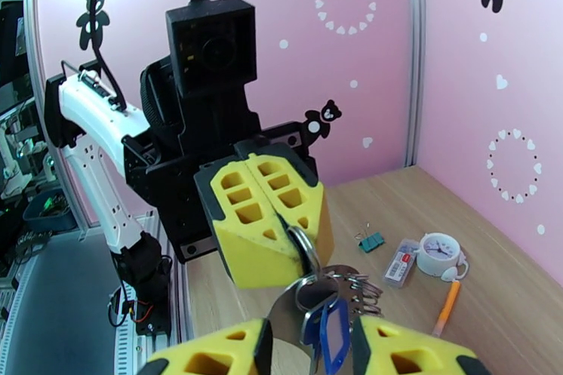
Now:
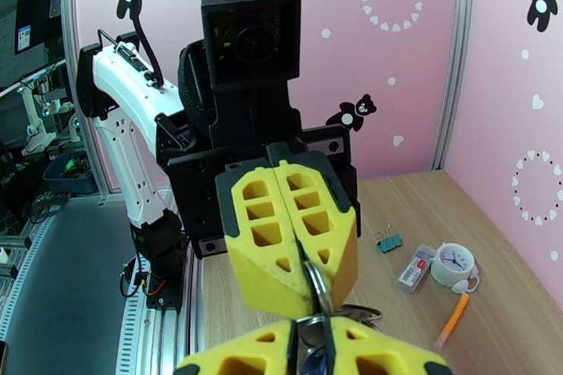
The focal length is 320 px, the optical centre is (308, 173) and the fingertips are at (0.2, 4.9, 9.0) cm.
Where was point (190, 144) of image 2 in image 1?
[156, 160]
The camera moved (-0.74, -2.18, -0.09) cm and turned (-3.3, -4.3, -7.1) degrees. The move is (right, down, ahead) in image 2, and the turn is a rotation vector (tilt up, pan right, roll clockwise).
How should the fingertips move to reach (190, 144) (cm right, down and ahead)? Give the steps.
Match in image 1: (156, 160)
Lens distortion: too large to triangulate
Depth ≈ 24.8 cm
Right of the camera ≈ -9.7 cm
Down from the camera ≈ -2.4 cm
Offset = (right, down, depth) - fingertips = (-9.7, -2.4, 24.8) - (0.2, 4.9, 9.0) = (-9.9, -7.3, 15.8) cm
Between the fingers? no
